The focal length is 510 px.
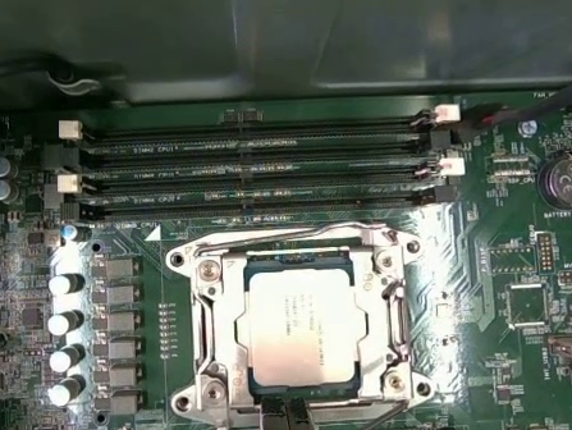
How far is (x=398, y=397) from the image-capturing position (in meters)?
0.195

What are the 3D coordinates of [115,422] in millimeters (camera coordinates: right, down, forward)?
(-66, 80, 192)

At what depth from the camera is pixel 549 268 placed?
0.208 m

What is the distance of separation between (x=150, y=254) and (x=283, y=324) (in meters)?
0.059

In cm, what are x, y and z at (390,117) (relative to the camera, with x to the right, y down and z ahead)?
(4.2, -4.0, 20.6)

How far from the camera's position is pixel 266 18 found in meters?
0.143

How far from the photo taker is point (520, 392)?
0.667 feet

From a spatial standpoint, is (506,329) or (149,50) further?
(506,329)

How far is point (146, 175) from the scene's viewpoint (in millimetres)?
199

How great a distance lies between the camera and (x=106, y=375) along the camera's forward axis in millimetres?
191

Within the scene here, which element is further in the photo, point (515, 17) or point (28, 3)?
point (515, 17)

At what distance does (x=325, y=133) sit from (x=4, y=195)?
0.128 m

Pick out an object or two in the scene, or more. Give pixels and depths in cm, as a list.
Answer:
- cpu cover (385, 323): 19.5 cm
- coin battery (567, 178): 20.5 cm

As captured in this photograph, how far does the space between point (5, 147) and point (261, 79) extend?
0.106 meters

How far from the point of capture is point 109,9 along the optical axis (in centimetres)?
13.4

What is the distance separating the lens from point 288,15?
142 millimetres

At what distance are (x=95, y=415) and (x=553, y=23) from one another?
0.209m

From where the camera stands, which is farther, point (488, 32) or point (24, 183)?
point (24, 183)
